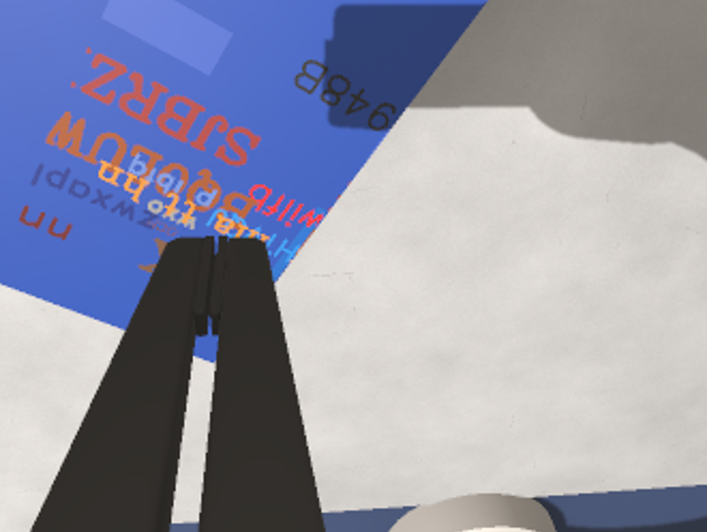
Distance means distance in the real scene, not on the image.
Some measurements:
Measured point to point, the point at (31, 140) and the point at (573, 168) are 17.1 centimetres apart.
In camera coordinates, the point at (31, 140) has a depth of 16.6 centimetres.
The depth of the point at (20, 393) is 25.0 centimetres.
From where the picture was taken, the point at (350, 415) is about 28.3 centimetres away.
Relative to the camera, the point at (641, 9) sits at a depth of 18.4 centimetres.
